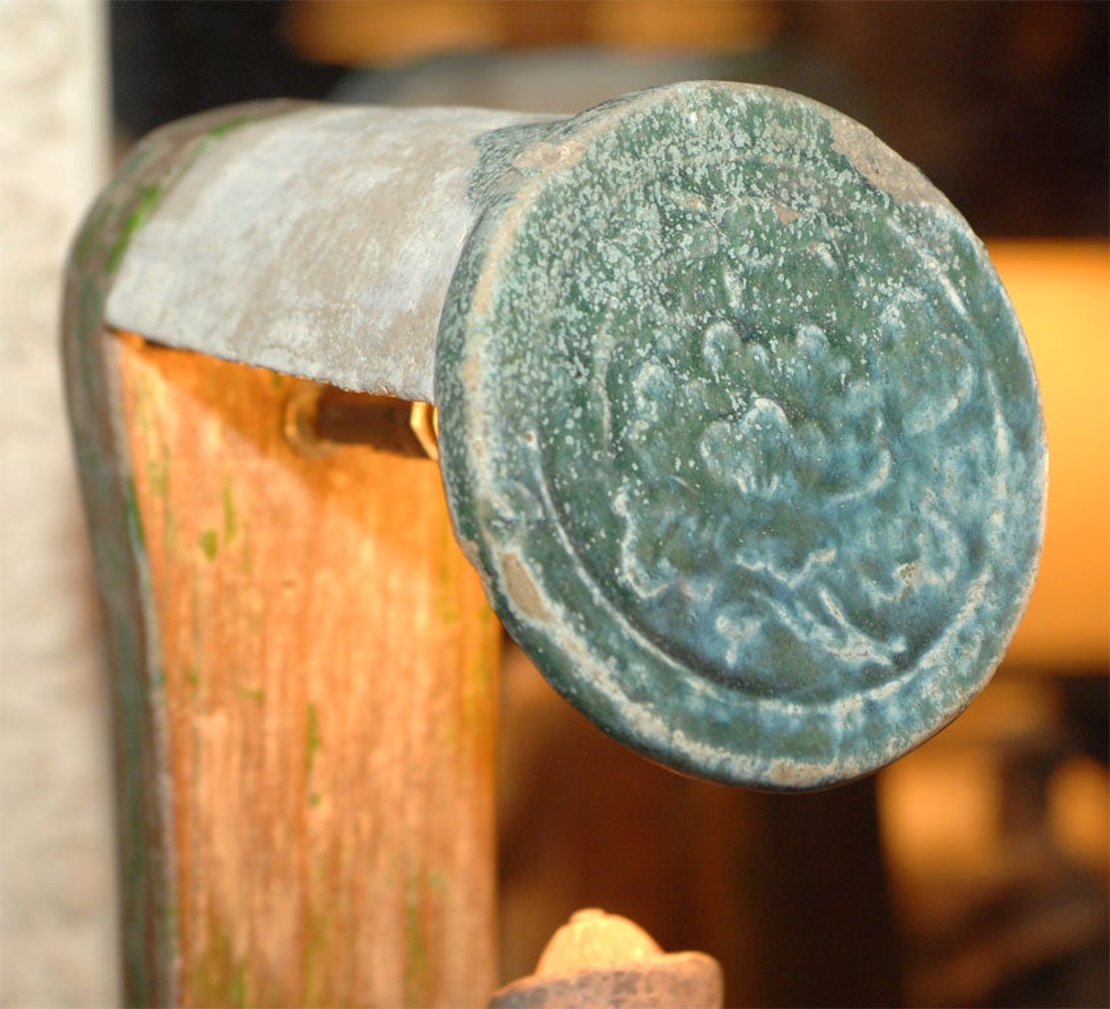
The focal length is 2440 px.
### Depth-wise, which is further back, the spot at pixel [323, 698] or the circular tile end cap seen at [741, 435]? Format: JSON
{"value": "spot at pixel [323, 698]"}

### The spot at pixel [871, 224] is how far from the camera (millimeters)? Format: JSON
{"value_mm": 484}

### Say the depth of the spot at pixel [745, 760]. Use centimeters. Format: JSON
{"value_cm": 45.8}

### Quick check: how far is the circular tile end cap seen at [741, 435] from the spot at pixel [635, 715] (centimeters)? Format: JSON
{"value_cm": 5.8}

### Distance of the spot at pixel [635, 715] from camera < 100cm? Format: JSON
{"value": true}

